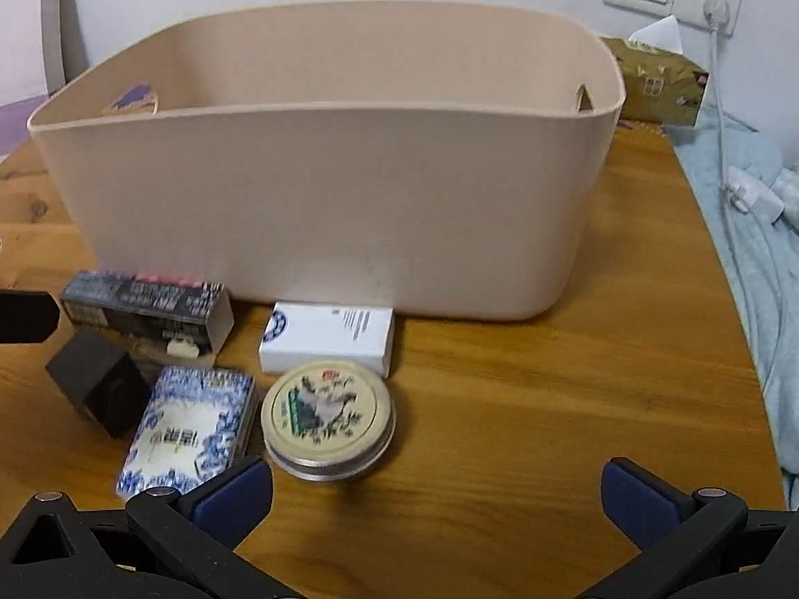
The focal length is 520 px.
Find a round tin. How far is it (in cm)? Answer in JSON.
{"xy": [328, 417], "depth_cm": 19.5}
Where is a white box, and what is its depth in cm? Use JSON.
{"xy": [328, 337], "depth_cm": 23.1}
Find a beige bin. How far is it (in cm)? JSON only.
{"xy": [324, 217], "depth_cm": 20.1}
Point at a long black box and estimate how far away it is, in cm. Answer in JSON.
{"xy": [145, 299], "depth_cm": 23.1}
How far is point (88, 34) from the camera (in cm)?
57.4
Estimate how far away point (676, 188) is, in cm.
36.6
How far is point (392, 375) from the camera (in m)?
0.237
